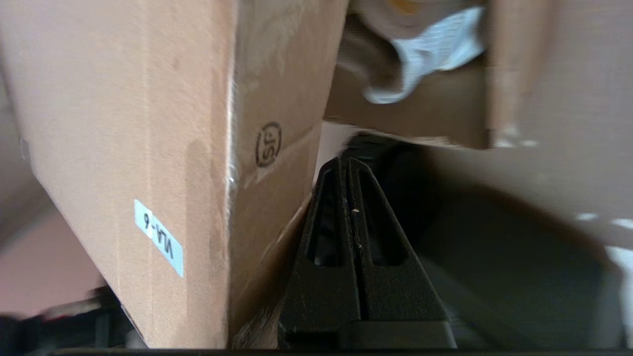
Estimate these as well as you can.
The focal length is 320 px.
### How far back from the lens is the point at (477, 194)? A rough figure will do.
17 inches

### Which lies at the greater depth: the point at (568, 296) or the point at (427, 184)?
the point at (427, 184)

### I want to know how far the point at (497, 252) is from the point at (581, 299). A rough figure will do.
3 inches

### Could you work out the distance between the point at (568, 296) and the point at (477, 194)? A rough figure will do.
6 inches

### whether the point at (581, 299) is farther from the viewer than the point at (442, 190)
no

